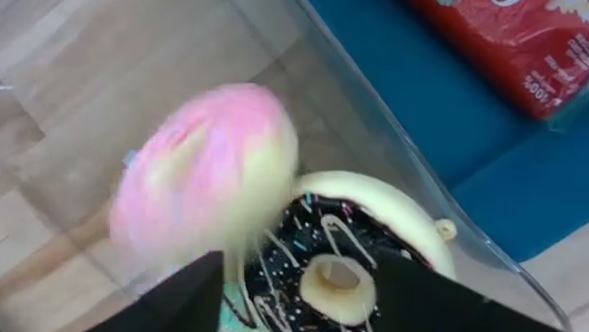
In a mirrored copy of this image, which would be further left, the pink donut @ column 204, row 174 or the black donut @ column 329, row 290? The black donut.
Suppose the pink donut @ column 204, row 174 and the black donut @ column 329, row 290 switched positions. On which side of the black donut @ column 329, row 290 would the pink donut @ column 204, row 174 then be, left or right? Right.
